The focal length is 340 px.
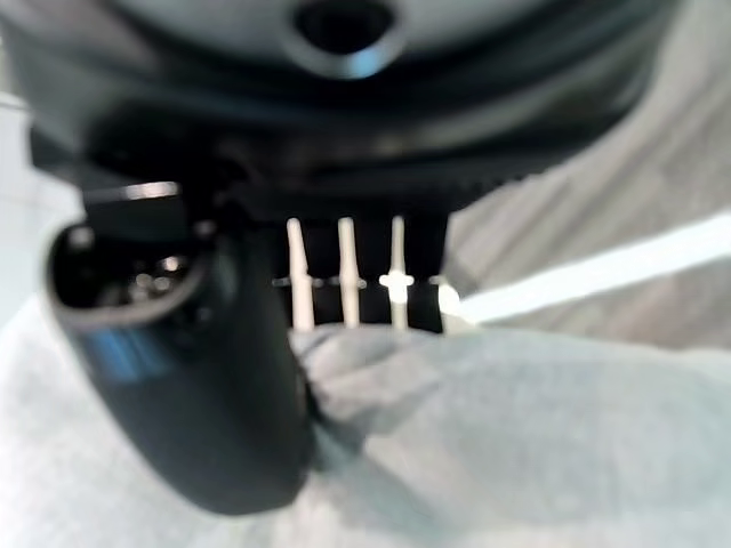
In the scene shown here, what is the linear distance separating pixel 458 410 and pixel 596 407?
41mm

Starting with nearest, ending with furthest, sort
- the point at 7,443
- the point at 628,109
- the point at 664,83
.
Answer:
the point at 628,109, the point at 7,443, the point at 664,83

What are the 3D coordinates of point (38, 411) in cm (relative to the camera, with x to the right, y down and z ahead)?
(-12.6, 4.9, 13.3)

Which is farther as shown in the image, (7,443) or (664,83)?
(664,83)

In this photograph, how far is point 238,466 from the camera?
8.0 centimetres

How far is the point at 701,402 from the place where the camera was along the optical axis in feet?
0.32

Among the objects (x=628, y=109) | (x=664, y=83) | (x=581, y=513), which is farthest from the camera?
(x=664, y=83)

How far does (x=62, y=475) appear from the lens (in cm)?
12.3

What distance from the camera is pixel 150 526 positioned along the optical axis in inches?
4.39

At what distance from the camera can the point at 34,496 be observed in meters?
0.12

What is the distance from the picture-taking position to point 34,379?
0.14 meters

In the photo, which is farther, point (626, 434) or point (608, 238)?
point (608, 238)

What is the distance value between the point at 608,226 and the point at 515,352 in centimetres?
69.9

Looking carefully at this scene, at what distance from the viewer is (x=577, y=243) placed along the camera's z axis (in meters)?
0.70

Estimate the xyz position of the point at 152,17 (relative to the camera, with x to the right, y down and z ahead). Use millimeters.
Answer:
(-23, -29, 37)

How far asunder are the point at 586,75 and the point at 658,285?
70.4cm

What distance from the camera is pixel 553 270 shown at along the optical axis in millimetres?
735

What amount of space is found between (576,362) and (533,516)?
46 mm

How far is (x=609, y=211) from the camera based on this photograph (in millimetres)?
655

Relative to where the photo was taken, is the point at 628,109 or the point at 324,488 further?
the point at 324,488

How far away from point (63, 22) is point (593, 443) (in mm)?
138

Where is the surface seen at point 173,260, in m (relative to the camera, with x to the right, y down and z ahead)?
(-0.034, -0.004, 0.061)

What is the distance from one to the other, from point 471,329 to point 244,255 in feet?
0.27
